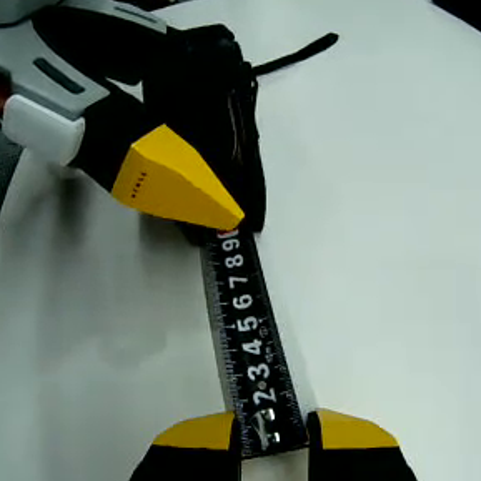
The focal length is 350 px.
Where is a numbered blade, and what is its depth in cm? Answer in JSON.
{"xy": [243, 333], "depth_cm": 11.8}
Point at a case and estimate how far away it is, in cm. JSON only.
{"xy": [227, 122], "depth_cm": 13.0}
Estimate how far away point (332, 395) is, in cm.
12.8
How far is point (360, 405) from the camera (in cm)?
12.5
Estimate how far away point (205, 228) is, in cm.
16.1
